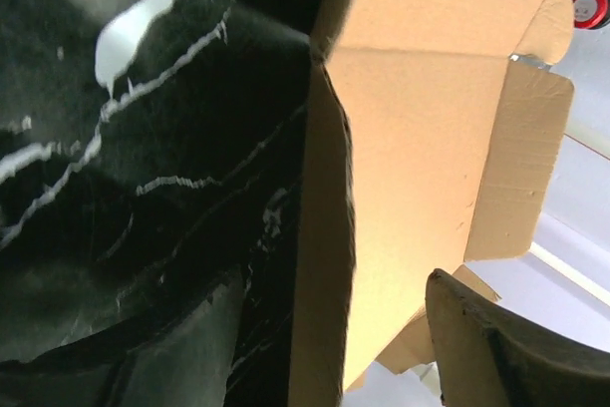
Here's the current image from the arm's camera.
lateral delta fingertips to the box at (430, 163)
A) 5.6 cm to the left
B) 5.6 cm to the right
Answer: B) 5.6 cm to the right
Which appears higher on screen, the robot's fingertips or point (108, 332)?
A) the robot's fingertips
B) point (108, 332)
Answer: A) the robot's fingertips
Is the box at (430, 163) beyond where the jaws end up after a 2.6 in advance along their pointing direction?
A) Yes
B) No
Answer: A) Yes
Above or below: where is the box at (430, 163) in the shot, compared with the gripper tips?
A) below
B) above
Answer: B) above
